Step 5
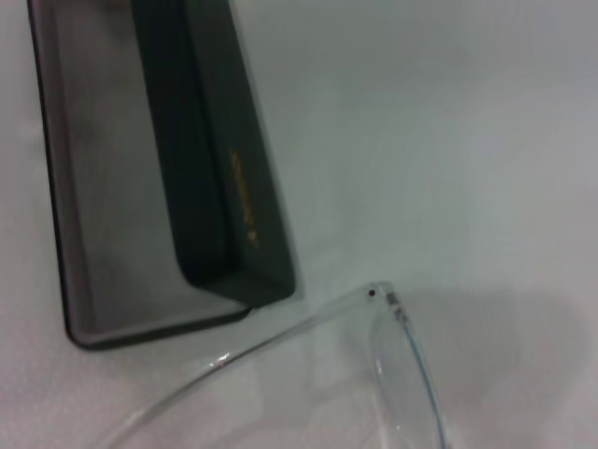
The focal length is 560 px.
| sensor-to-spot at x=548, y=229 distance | 264mm |
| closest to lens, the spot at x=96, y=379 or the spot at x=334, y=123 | the spot at x=96, y=379 |
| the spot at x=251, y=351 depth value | 223mm |
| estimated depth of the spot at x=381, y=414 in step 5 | 223mm |
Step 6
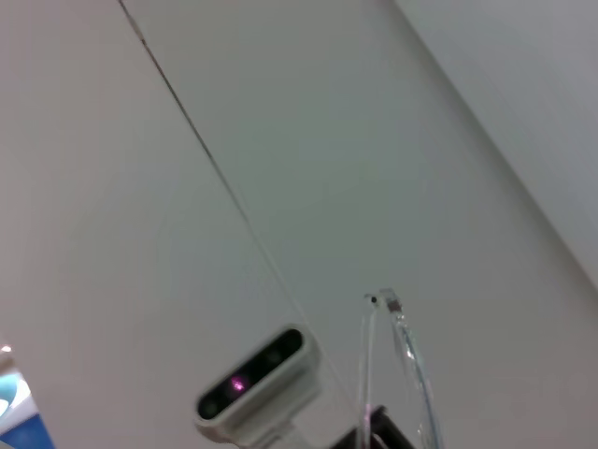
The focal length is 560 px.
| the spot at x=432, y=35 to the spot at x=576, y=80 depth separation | 205mm |
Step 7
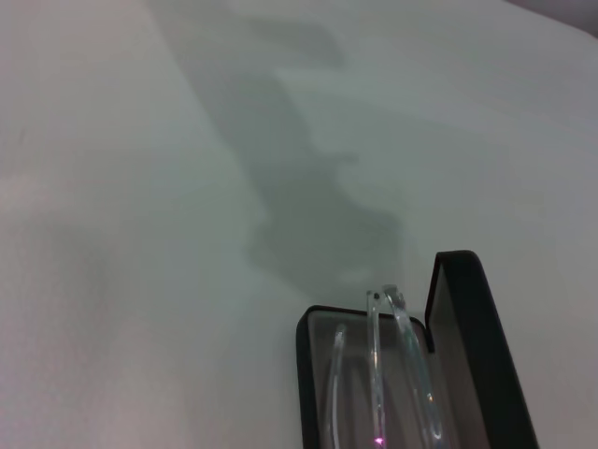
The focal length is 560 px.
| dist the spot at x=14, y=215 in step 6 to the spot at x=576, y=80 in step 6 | 735mm |
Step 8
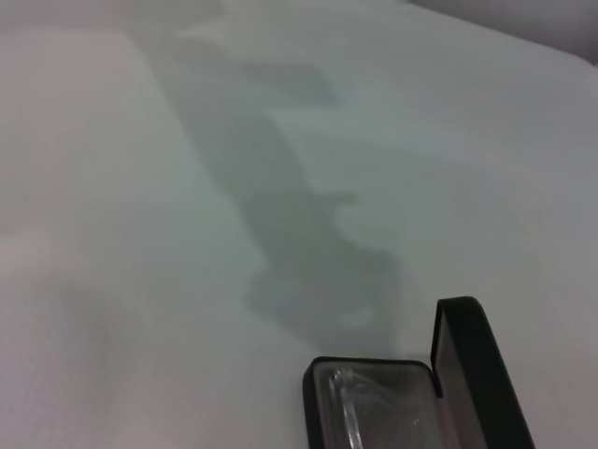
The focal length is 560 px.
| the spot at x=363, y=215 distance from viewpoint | 367mm |
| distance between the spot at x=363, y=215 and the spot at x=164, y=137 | 137mm |
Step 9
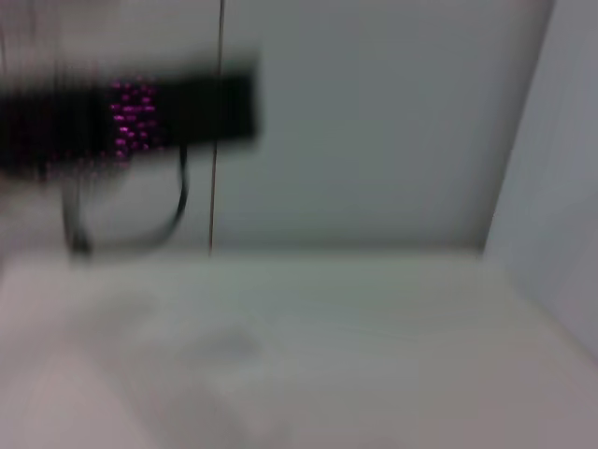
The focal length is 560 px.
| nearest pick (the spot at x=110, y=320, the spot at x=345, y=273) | the spot at x=110, y=320 |
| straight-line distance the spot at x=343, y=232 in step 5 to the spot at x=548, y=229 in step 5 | 98mm |
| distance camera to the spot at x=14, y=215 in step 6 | 806mm |
